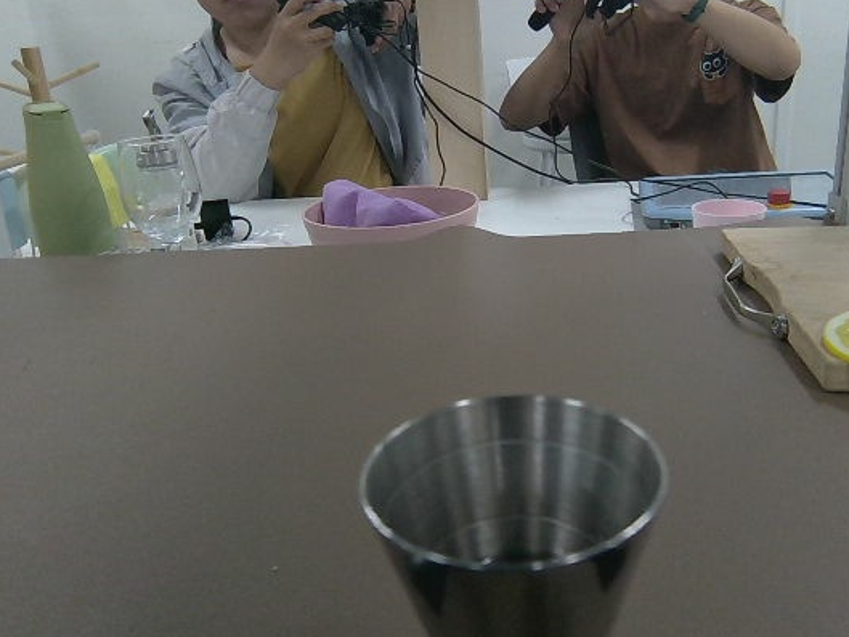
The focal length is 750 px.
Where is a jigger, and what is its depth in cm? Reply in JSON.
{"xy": [511, 507], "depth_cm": 14.0}
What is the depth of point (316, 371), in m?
0.420
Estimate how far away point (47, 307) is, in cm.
55.2
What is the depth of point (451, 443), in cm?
13.6
